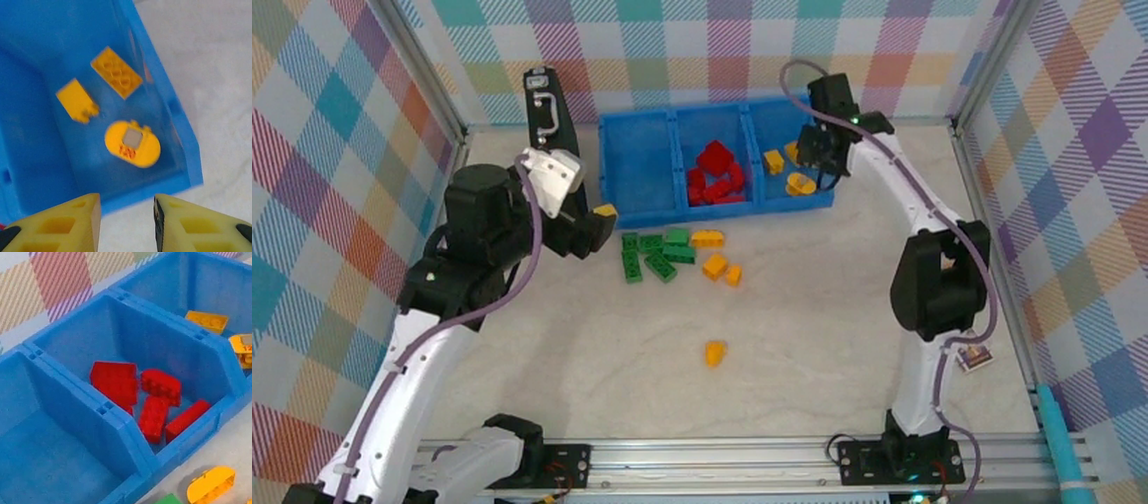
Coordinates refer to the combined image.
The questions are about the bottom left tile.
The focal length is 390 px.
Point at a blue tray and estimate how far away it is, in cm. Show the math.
Location: (46, 470)
Endpoints: (77, 308), (191, 455)
Apparent size = √((191 − 77)² + (455 − 308)²) = 186 px
Actual size ≈ 24.9 cm
Distance = focal length × actual size ÷ apparent size = 390 × 24.9 ÷ 186 = 52.2 cm
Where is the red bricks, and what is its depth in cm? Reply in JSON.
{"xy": [153, 393], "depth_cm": 54.5}
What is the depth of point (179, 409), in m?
0.531
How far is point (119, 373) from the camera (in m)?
0.566
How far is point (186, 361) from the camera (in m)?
0.490
